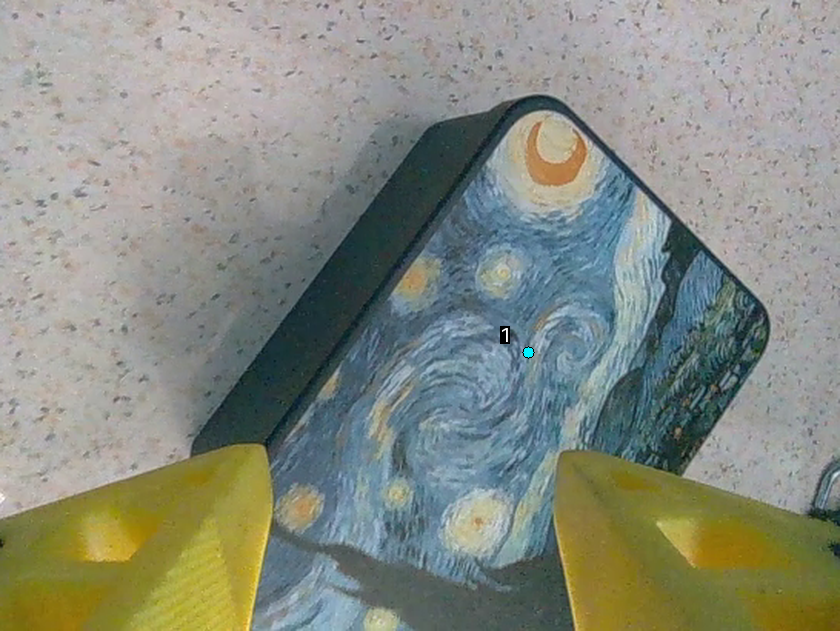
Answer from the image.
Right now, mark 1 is 9.1 centimetres from the gripper tips.
